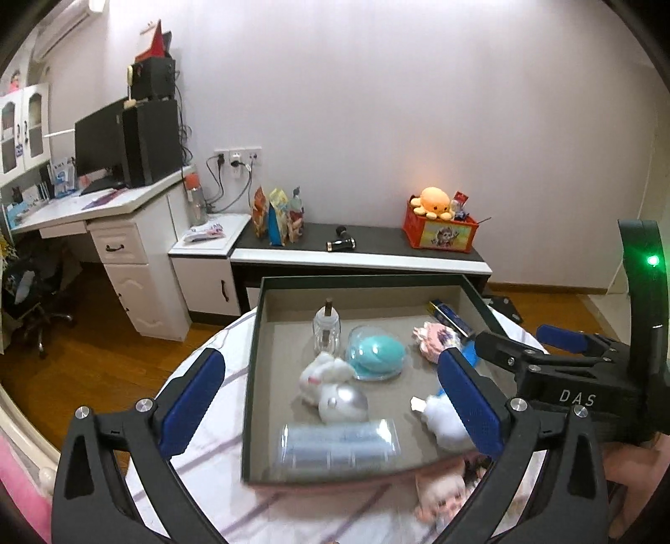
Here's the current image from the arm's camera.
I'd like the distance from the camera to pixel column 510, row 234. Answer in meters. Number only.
1.319
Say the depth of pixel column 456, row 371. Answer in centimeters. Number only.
8.9
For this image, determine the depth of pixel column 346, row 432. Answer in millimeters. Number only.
159
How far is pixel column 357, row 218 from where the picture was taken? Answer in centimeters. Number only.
129.8
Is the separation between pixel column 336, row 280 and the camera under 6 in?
No.
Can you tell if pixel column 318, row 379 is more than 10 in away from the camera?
No.
